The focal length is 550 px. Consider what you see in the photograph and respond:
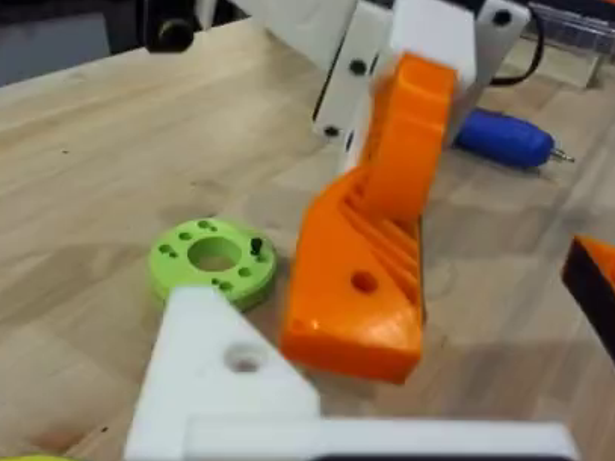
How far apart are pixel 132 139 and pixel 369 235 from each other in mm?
438

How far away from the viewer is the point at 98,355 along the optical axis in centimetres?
34.2

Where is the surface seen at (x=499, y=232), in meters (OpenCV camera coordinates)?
(0.172, 0.001, 0.489)

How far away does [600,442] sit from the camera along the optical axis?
33.1 centimetres

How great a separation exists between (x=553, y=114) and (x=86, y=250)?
587mm

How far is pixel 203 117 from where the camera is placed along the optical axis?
1.953ft

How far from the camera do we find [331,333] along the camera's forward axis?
137mm

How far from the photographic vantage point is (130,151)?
1.725 feet

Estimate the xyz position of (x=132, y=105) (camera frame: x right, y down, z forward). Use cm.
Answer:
(-19.0, -13.6, 59.9)

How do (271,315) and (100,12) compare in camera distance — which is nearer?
(271,315)

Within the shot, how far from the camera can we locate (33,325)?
13.94 inches

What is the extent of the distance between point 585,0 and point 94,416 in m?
0.82

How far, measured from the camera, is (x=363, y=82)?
0.25 m

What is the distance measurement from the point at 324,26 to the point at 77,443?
0.25 meters

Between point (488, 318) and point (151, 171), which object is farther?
point (151, 171)

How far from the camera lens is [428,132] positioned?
0.542 feet

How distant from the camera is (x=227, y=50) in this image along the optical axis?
749mm

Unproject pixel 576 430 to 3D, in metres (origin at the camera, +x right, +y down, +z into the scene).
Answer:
(0.165, 0.122, 0.336)

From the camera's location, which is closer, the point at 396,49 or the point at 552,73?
the point at 396,49

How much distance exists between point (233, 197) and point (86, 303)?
16.1 cm

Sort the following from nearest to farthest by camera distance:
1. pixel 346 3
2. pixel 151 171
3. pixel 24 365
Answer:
pixel 346 3
pixel 24 365
pixel 151 171

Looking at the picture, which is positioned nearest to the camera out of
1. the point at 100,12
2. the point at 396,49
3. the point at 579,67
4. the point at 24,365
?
the point at 396,49

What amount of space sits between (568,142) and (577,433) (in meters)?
0.41
